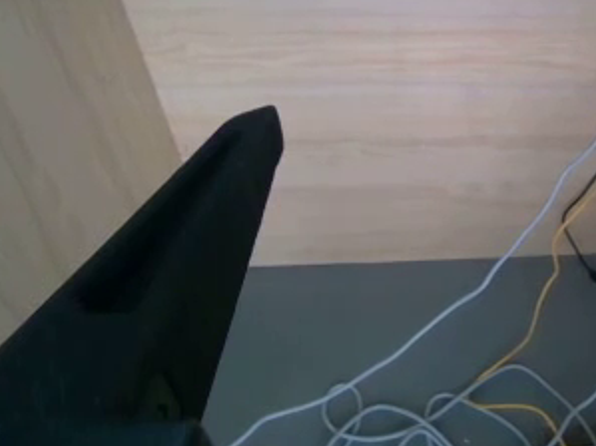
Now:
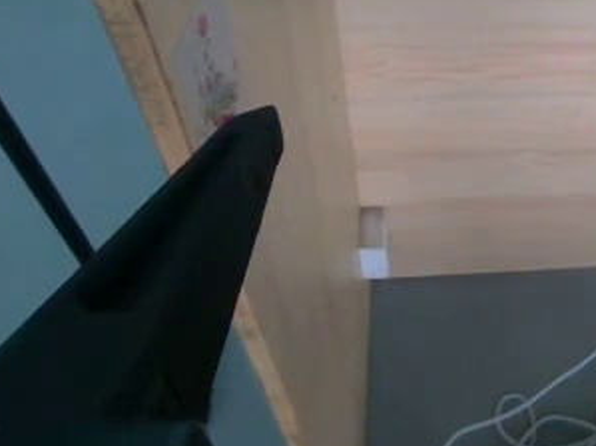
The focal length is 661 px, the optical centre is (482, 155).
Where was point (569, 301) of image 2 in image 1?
[416, 289]
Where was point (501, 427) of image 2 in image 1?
[325, 414]
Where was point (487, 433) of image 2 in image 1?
[306, 420]
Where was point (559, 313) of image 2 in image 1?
[404, 300]
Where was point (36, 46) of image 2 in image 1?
out of view
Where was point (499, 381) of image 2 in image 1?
[332, 363]
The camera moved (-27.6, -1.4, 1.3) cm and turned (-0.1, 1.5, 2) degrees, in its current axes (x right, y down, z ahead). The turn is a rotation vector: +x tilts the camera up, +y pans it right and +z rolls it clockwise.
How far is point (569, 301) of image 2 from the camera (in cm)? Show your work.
Same point in image 1: (416, 289)
Lens distortion: small
Corrected for the turn = (416, 289) rotated by (0.1, -1.5, -2) degrees = (403, 291)
Shift in x = 403 - 569 = -166 px
Pixels from centre = 403 - 482 = -79 px
Depth = (focal length * move right - pixels from centre * move ahead) / shift = (661 * (-27.6) - (-79) * 1.3) / (-166) = (-18243.6 - (-102.7)) / (-166) = -18140.9 / (-166) = 109.3 cm
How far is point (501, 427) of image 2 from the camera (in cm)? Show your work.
Same point in image 1: (325, 414)
Lens distortion: small
Corrected for the turn = (325, 414) rotated by (0.1, -1.5, -2) degrees = (316, 420)
Shift in x = 316 - 501 = -185 px
Pixels from centre = 316 - 482 = -166 px
Depth = (focal length * move right - pixels from centre * move ahead) / shift = (661 * (-27.6) - (-166) * 1.3) / (-185) = (-18243.6 - (-215.8)) / (-185) = -18027.8 / (-185) = 97.4 cm
